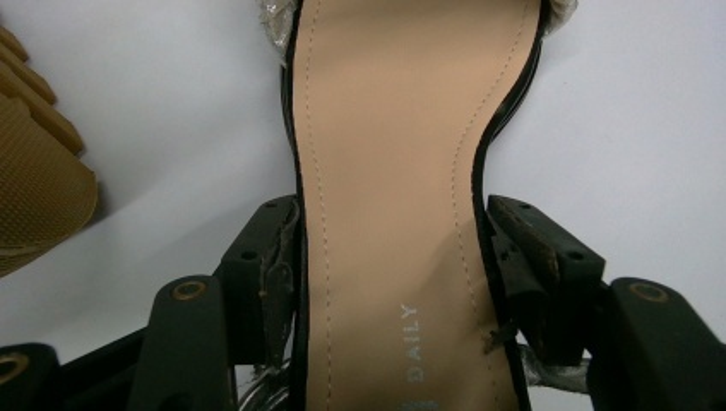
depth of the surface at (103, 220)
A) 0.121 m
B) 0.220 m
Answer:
A
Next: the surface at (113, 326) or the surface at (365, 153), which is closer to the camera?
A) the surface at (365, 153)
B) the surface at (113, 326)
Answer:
A
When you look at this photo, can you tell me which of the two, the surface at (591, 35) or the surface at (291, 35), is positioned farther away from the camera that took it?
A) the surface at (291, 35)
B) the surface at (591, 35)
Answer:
B
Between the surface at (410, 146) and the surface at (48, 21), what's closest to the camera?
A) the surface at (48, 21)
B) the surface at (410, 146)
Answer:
B
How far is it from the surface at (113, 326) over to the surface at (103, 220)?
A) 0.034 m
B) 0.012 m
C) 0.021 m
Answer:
A
